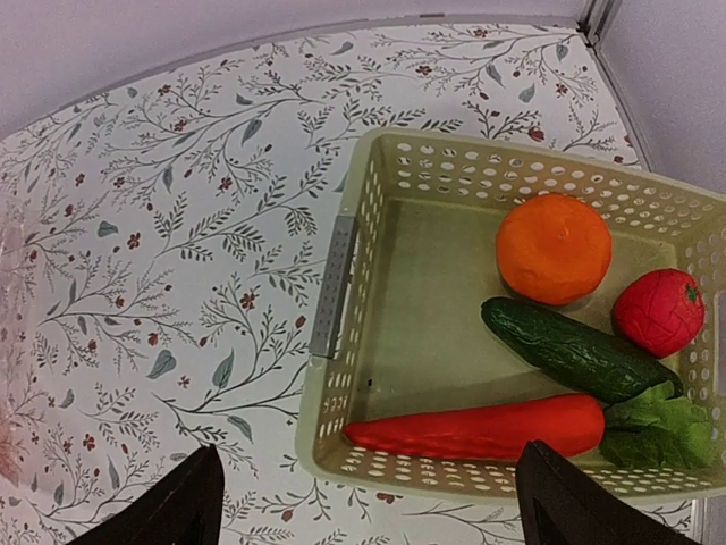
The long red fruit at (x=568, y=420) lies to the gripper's right.
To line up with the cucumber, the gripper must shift right.
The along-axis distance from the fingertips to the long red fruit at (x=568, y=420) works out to 3 inches.
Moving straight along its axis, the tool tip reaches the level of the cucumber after 4 inches.
